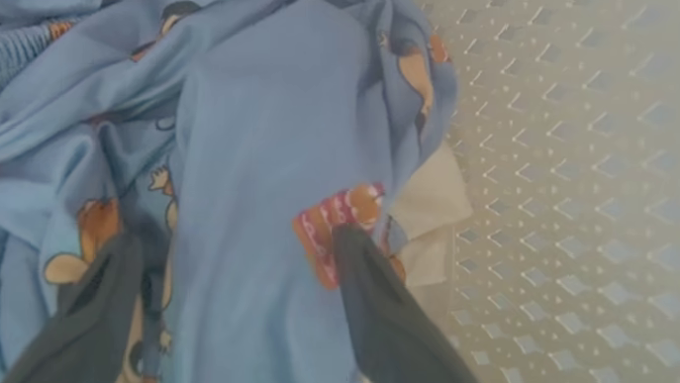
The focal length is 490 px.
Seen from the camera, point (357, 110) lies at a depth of 0.096 m.
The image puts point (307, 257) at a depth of 0.092 m.
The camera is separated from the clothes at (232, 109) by 0.086 m.
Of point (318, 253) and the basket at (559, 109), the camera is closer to point (318, 253).
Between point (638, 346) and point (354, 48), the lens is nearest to point (354, 48).
